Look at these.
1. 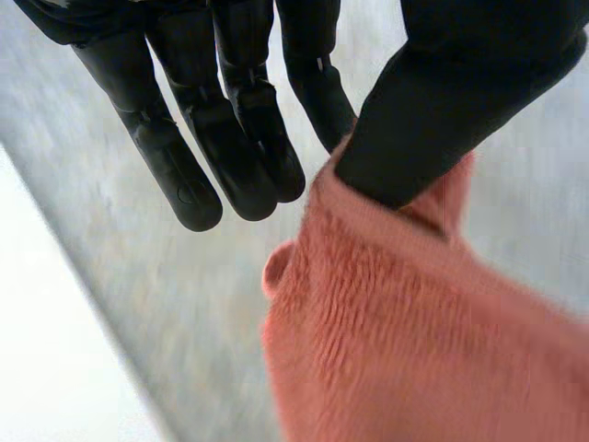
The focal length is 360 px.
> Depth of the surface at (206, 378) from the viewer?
52.5 centimetres.
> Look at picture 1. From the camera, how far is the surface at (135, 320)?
55.5 centimetres.
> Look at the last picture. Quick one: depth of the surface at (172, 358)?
53.7 centimetres.
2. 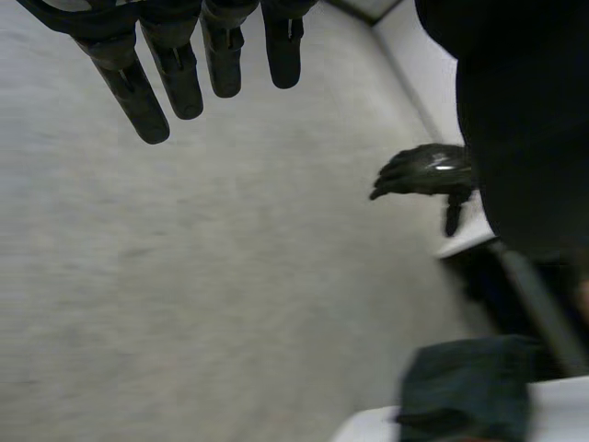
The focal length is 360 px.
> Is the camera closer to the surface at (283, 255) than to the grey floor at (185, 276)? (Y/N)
N.
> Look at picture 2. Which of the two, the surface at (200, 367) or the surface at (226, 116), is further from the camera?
The surface at (226, 116).
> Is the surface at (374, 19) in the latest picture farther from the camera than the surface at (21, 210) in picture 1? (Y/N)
Y.
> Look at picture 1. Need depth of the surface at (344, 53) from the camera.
62.1 centimetres.
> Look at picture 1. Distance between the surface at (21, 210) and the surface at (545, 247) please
81.9 centimetres.
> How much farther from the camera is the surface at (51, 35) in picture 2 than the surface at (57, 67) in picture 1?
14.3 centimetres.
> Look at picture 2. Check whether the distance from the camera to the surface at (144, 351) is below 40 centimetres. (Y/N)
N.
